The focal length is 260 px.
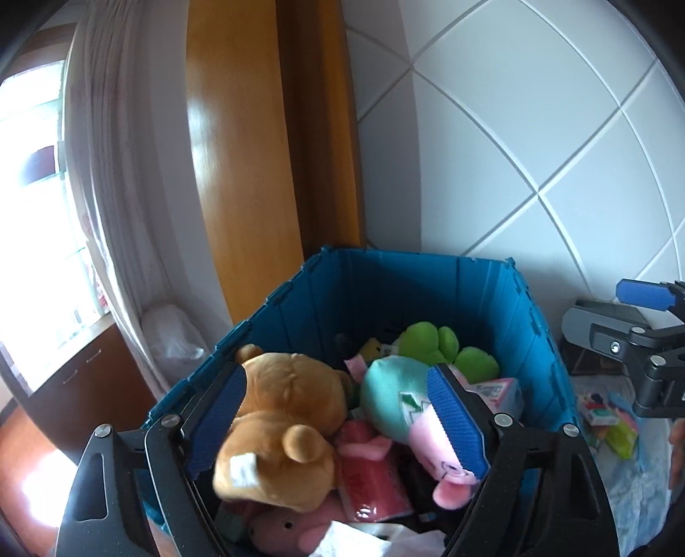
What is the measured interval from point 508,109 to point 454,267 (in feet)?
1.34

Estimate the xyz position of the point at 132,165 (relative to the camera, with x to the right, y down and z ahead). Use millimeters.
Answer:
(-934, -579, 827)

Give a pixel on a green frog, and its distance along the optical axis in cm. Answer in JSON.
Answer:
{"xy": [445, 346], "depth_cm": 41.9}

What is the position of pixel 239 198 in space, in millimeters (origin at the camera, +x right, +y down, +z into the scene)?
(-236, -226, 580)

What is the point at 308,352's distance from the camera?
0.47m

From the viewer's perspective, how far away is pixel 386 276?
1.865 ft

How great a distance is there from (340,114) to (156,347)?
1086mm

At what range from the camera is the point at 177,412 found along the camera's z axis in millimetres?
217

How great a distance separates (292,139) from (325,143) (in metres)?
0.07

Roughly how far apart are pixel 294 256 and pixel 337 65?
450mm

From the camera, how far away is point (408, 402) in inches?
8.57

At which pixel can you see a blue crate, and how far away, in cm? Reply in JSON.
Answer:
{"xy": [428, 278], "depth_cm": 53.5}

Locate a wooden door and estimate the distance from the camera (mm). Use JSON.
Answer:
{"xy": [239, 150], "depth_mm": 517}

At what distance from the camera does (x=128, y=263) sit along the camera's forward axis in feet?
3.02

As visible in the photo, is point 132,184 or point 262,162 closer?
point 262,162

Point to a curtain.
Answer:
[115, 172]

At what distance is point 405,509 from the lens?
0.560ft

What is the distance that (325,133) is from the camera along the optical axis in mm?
486

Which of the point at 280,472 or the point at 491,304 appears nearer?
the point at 280,472

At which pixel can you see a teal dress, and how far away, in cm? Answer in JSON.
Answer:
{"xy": [411, 393], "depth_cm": 22.1}

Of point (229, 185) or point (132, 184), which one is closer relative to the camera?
point (229, 185)

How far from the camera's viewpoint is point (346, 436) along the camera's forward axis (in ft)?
0.77

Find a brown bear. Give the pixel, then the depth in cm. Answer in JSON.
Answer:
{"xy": [278, 429], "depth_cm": 17.8}
